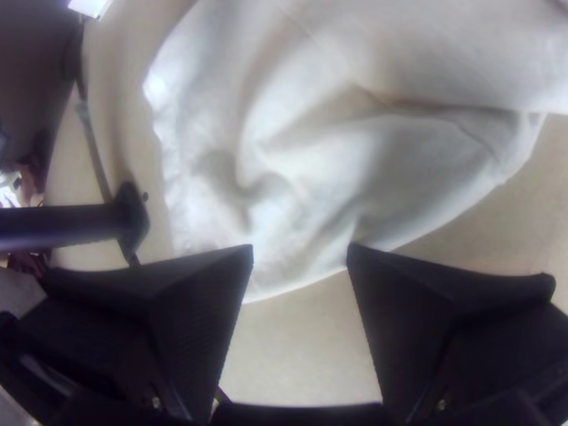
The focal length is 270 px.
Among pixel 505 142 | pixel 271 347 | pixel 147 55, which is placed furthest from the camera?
pixel 147 55

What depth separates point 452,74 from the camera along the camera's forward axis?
0.284 ft

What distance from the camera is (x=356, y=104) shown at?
0.317 ft

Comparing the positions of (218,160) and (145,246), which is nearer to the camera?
(218,160)

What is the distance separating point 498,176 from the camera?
84 mm

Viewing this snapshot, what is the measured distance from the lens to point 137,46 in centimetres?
18.8

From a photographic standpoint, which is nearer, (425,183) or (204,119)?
(425,183)

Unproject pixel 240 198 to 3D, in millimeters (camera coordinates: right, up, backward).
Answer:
(-21, 7, -127)

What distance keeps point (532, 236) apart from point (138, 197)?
24.3cm

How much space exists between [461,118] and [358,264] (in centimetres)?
7.1

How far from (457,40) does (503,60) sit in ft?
0.077

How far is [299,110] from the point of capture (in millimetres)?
104

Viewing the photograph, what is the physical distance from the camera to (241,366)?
0.166m

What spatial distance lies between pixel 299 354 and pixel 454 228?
108 millimetres

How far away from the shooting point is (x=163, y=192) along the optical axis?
16.8 centimetres

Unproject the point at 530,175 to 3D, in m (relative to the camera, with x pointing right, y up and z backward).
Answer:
(0.103, 0.012, -0.078)

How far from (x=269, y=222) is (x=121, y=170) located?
0.514 feet

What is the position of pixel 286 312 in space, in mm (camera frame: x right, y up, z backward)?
(1, -55, -142)

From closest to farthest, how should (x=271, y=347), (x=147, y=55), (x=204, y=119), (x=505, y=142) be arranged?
(x=505, y=142)
(x=204, y=119)
(x=271, y=347)
(x=147, y=55)

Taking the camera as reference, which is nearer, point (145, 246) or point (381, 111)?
point (381, 111)

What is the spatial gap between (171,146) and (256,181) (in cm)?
6.2

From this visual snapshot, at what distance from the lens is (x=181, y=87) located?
0.136 meters

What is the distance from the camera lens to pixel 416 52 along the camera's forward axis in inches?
3.60
